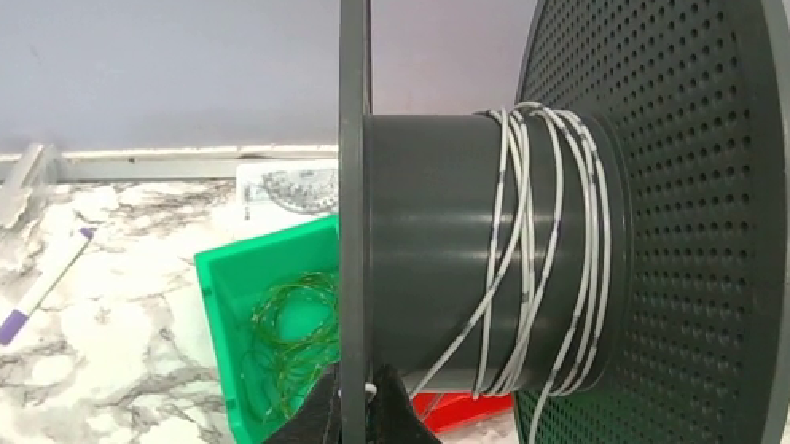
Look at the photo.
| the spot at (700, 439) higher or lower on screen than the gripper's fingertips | lower |
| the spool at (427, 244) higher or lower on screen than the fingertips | higher |
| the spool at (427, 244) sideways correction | 1.5cm to the right |
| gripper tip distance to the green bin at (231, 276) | 37.3cm |
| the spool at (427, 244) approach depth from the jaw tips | 2.3cm |
